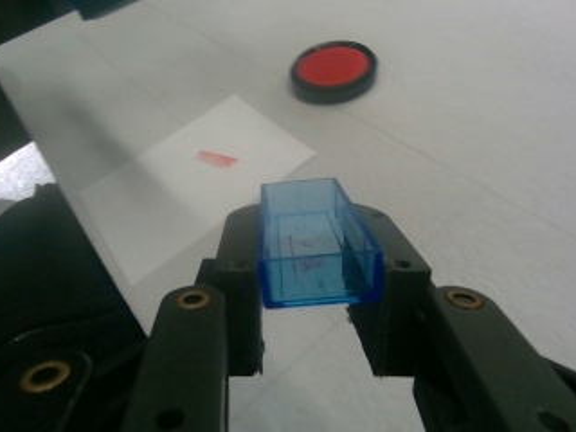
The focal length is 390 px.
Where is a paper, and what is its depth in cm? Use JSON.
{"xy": [168, 197], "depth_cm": 27.6}
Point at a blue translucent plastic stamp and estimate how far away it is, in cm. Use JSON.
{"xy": [321, 265], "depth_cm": 7.7}
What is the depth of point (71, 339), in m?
0.220
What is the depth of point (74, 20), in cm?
49.8
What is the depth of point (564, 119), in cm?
24.6
